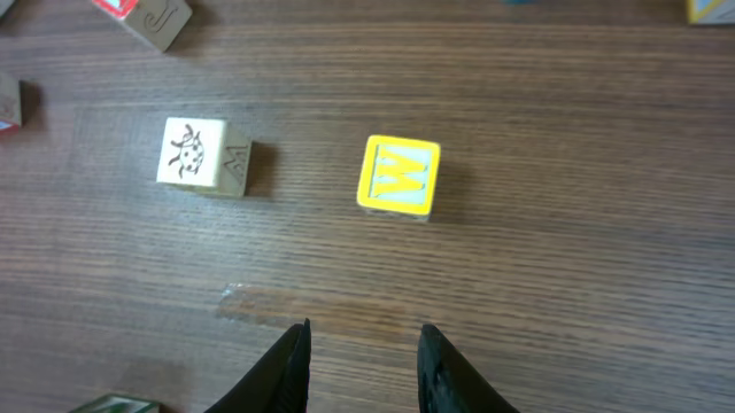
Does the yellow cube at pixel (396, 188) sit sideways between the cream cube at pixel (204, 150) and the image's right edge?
yes

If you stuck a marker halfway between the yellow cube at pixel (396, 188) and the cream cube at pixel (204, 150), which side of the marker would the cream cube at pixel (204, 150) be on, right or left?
left

